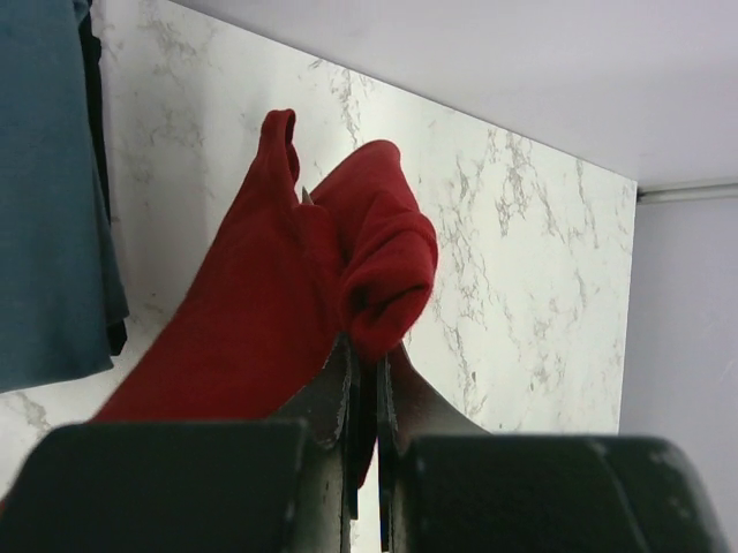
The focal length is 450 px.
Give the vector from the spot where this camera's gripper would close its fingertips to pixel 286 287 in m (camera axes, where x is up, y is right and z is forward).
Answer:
(0.015, -0.036, 0.043)

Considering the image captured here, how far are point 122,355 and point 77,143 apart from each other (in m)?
0.168

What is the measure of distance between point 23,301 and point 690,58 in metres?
0.496

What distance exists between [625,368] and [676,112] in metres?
0.545

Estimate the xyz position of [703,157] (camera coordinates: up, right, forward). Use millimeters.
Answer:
(169, 457, 621)

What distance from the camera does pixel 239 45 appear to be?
373 mm

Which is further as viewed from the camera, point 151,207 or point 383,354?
point 151,207

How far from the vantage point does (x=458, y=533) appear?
0.029 m

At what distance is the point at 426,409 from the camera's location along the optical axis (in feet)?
0.265

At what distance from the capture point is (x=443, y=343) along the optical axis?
534mm

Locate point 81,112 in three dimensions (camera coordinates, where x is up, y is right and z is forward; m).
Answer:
(0.086, -0.152, 0.230)

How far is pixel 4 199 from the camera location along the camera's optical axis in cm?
21.6

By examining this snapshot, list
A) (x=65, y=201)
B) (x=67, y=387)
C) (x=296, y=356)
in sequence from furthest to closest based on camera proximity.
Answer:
(x=67, y=387) > (x=65, y=201) > (x=296, y=356)

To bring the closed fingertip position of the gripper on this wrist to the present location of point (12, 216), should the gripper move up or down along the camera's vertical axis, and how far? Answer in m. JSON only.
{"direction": "up", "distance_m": 0.049}

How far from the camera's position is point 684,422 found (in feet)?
2.564

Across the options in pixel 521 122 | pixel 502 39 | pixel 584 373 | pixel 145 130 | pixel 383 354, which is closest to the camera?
pixel 383 354

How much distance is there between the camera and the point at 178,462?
3.3cm

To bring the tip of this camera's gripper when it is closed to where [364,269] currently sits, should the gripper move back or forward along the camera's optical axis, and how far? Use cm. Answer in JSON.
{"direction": "back", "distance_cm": 1.8}

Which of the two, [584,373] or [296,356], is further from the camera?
[584,373]

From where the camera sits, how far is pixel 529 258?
0.625 metres

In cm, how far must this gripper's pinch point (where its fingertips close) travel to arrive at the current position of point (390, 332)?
2.5

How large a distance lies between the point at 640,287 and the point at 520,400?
40.0 centimetres

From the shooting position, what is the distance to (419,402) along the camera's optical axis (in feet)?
0.276

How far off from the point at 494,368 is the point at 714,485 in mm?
493

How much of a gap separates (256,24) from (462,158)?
26.9 centimetres

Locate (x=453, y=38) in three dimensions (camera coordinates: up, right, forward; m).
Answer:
(0.198, 0.065, 0.370)

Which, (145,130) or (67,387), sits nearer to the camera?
(67,387)
